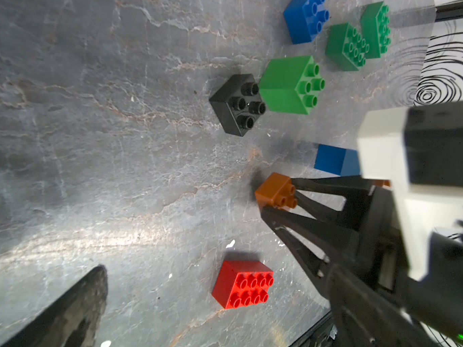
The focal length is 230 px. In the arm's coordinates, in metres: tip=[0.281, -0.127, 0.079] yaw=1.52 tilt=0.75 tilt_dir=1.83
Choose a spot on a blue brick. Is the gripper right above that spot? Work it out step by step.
Blue brick: pixel (306, 14)
Spot straight below the gripper: (142, 207)
Gap right in the picture ~ 0.149 m
Gap up in the picture ~ 0.126 m
Picture right, in the arm's axes = (cos(yaw), sin(yaw)) = (cos(1.52), sin(1.52)) = (0.051, 0.999)
Picture up, in the arm's axes = (-sin(yaw), cos(yaw)) = (-0.999, 0.051)
Move = gap right * picture right + gap up * picture up = 0.149 * (0.051, 0.999) + 0.126 * (-0.999, 0.051) = (-0.118, 0.155) m
Goal = tip + move = (0.281, -0.127) + (-0.118, 0.155) = (0.163, 0.028) m
Length of the move = sqrt((-0.118)**2 + 0.155**2) = 0.195 m
Lined up (within 0.02 m)? 0.195 >= 0.02, so no
